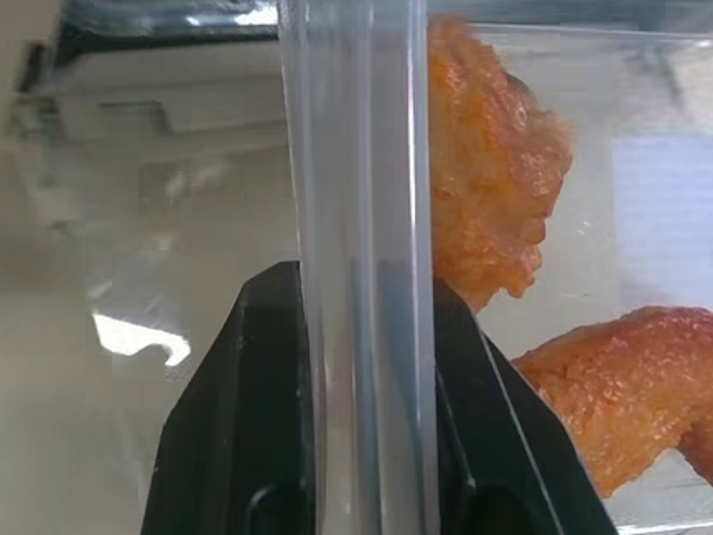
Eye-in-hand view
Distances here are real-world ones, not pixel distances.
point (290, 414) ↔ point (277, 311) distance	1.4 cm
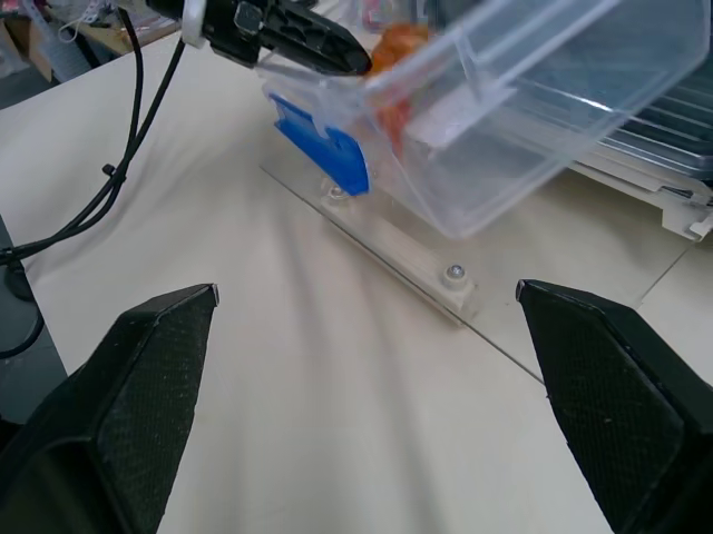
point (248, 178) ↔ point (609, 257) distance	26.4 cm
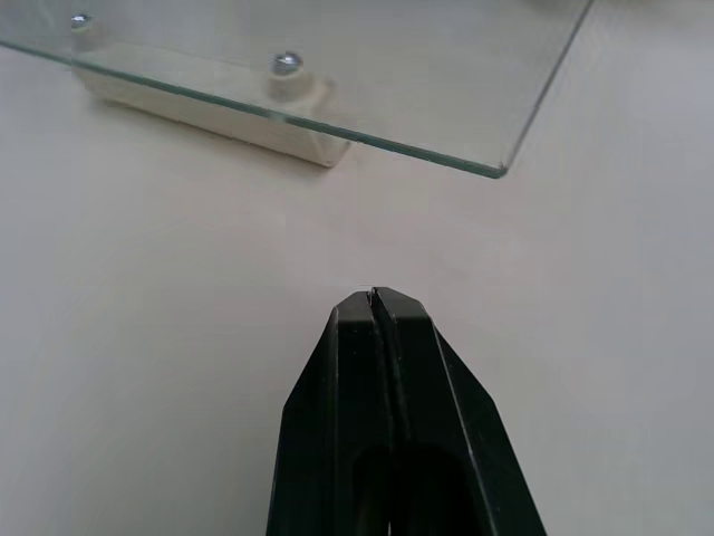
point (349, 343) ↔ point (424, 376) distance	1.3 cm
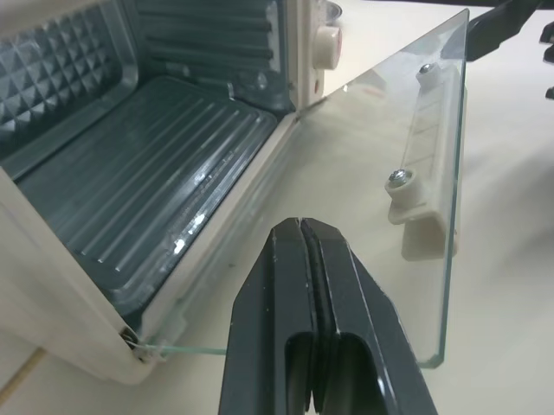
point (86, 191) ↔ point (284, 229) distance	21.9 cm
